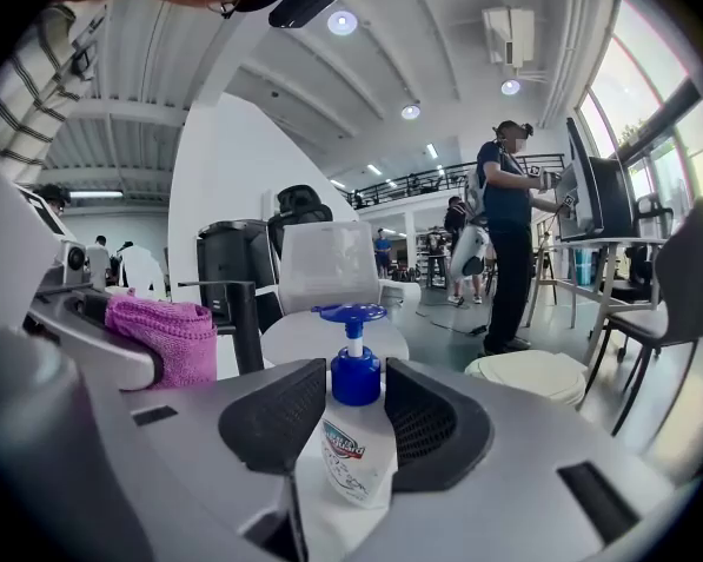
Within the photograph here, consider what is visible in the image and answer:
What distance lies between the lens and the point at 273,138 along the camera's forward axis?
244.8cm

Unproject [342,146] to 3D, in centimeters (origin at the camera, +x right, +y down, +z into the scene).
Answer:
(-33.6, -482.4, 545.8)

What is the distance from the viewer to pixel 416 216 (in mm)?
5375

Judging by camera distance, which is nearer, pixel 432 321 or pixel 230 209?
pixel 432 321

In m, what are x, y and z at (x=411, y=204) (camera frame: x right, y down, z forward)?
(1.854, -2.350, 5.059)

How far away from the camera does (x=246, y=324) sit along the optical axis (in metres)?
0.224

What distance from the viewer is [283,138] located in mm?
2590

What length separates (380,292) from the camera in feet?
2.671

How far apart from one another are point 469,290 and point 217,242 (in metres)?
3.145

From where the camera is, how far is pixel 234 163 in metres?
1.981

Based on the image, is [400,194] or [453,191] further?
[400,194]

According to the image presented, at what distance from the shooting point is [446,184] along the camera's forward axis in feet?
15.087

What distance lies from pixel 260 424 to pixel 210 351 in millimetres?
56

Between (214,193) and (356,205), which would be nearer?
(214,193)

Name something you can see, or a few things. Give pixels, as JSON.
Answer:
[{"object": "dispenser", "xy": [350, 454]}, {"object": "cloth", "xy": [163, 339]}]

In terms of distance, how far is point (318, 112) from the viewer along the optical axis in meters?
4.162

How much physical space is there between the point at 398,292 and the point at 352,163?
6.924 metres

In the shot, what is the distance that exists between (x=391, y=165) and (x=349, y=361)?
7.465 m
